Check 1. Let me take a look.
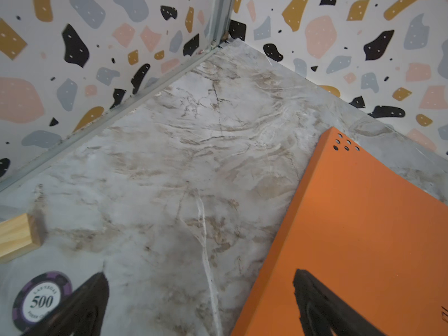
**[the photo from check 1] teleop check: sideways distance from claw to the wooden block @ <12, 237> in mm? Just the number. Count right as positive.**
-163

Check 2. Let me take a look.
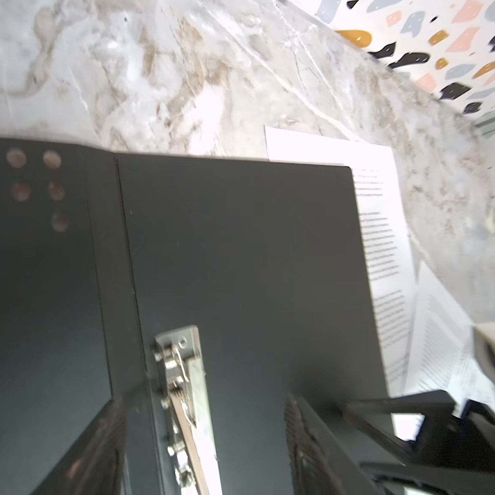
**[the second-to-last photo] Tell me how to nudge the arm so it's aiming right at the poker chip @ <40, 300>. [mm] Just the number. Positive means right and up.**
(-131, -66)

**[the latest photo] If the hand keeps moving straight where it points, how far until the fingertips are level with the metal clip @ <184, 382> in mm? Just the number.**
56

